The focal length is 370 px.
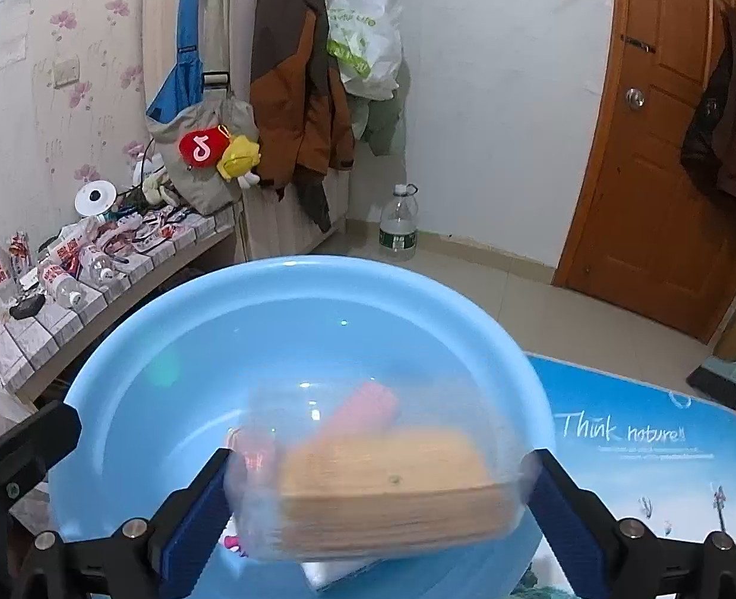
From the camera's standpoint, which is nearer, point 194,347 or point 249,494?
point 249,494

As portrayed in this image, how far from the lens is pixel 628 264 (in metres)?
1.268

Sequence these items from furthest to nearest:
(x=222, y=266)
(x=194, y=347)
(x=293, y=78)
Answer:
1. (x=222, y=266)
2. (x=293, y=78)
3. (x=194, y=347)

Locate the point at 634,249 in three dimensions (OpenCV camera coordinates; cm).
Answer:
(111.2, -25.2, 122.3)

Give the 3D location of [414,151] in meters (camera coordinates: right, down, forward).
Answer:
(0.193, -0.640, 1.464)

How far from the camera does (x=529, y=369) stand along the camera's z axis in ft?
0.568

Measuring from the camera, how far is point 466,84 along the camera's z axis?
121.6cm

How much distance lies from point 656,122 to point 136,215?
5.853 ft

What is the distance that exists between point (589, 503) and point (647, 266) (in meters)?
1.637

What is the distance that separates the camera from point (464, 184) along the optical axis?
4.774 ft

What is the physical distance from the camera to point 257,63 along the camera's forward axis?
0.778 m

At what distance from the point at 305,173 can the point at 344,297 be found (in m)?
0.856

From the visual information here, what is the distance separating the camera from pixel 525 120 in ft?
3.929

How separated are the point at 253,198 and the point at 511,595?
1113mm

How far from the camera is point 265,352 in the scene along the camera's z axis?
268 millimetres

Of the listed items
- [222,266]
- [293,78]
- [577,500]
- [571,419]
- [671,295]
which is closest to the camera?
[577,500]

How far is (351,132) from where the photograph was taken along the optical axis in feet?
3.430

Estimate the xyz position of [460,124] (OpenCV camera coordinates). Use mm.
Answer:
(360, -719, 1322)

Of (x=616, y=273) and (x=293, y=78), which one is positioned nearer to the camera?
(x=293, y=78)

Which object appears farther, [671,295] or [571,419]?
[671,295]

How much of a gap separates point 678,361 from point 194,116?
190.0cm

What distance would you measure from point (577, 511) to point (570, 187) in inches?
59.21

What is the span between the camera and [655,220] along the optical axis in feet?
3.672
